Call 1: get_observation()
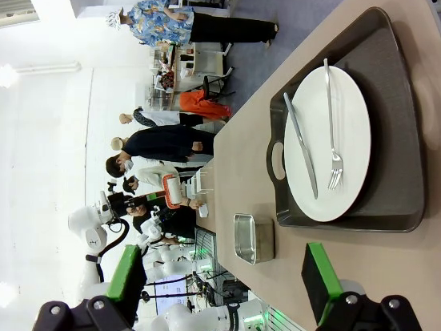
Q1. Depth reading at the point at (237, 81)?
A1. 3.68 m.

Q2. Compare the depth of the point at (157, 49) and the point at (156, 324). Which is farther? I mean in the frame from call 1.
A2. The point at (157, 49).

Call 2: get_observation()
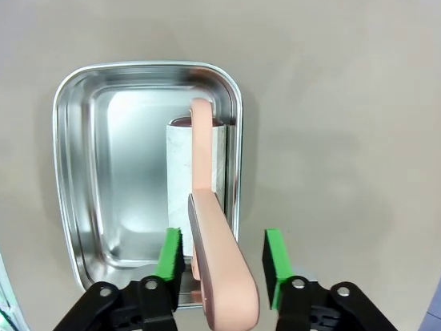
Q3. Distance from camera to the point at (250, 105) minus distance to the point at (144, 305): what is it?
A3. 0.16 m.

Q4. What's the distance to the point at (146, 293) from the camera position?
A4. 0.09 m.

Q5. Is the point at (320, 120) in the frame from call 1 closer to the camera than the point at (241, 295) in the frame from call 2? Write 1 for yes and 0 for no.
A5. 0

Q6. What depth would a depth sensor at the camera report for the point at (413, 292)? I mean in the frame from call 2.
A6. 0.33 m.

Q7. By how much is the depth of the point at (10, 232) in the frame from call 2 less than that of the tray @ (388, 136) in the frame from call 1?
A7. 0.10 m.

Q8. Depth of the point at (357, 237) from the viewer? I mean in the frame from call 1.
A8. 0.40 m.

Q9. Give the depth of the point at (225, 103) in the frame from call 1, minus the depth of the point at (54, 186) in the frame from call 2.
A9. 3.99 m.

